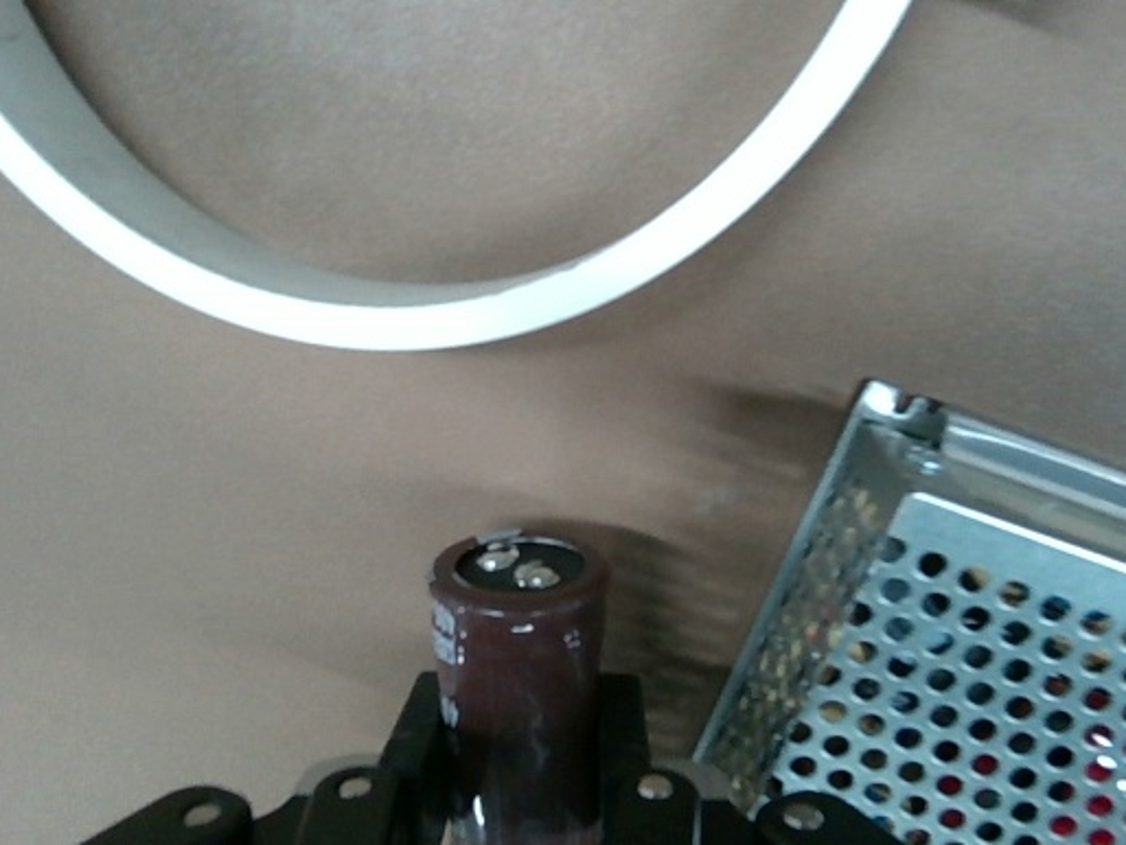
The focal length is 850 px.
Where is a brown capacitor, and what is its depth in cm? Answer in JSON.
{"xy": [520, 598], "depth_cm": 12.8}
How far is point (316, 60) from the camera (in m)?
0.144
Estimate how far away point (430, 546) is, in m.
0.168
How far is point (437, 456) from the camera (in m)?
0.162
